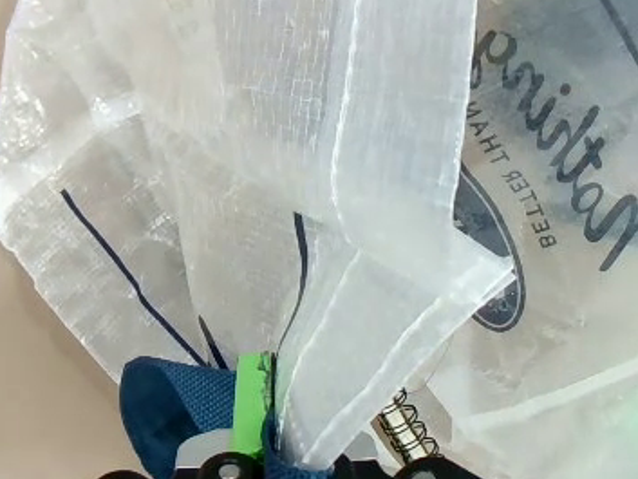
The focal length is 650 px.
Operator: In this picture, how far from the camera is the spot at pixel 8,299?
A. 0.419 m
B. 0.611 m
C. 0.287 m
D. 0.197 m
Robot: C
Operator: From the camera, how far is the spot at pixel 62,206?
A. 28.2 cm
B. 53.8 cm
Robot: A
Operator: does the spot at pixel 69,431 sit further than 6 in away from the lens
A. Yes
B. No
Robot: A
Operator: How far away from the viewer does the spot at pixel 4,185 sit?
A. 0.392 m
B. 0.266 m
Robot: B
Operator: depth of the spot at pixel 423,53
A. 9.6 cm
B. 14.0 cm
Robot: A
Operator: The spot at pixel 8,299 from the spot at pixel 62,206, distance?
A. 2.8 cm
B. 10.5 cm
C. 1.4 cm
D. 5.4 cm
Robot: D
